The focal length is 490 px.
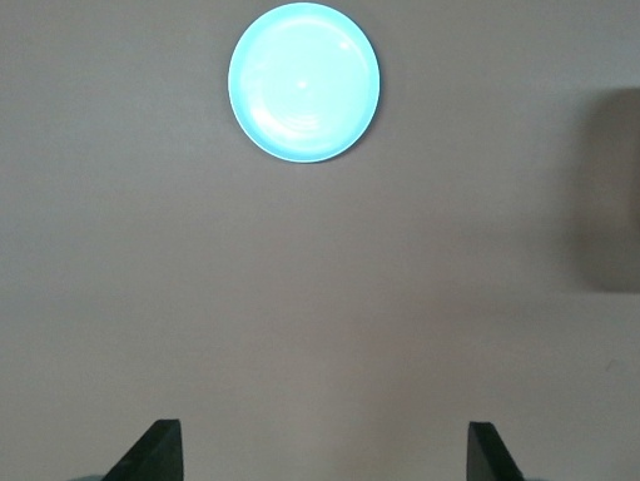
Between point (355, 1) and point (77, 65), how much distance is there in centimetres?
36.1

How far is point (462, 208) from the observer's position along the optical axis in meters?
0.620

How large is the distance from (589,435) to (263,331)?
1.590 feet

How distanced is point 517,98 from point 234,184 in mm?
375

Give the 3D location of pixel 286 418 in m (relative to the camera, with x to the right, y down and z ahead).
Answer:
(-0.049, 0.259, 0.695)

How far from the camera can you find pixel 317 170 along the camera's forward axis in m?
0.635

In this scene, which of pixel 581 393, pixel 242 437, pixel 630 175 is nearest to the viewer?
pixel 630 175

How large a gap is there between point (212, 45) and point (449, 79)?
0.297 metres

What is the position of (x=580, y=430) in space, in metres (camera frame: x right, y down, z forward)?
(0.369, 0.269, 0.647)

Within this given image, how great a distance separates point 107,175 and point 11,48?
193mm

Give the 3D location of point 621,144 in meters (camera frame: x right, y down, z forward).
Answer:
(0.377, -0.120, 0.585)

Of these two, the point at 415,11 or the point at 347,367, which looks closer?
the point at 415,11

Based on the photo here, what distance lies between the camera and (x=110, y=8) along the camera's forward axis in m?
0.634

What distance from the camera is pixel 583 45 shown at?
22.58 inches

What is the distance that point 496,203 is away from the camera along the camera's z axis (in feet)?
2.015

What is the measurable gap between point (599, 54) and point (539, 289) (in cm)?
29.9

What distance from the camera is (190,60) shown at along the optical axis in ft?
2.074

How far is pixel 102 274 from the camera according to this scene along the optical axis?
691mm

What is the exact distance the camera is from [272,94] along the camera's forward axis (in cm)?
61.9

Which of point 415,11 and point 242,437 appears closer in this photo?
point 415,11

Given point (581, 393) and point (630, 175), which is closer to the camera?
point (630, 175)

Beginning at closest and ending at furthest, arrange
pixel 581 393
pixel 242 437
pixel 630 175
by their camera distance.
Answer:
pixel 630 175 → pixel 581 393 → pixel 242 437

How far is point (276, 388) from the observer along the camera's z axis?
2.259ft
